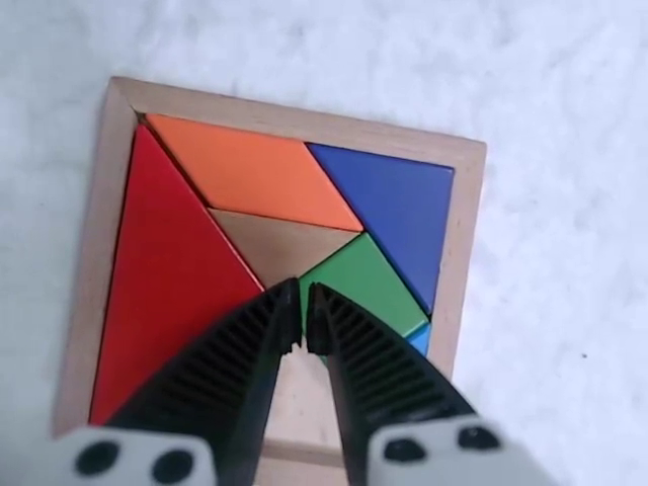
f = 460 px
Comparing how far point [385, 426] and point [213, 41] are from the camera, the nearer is point [385, 426].
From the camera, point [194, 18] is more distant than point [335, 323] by 4 cm.
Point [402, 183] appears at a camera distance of 14 cm.
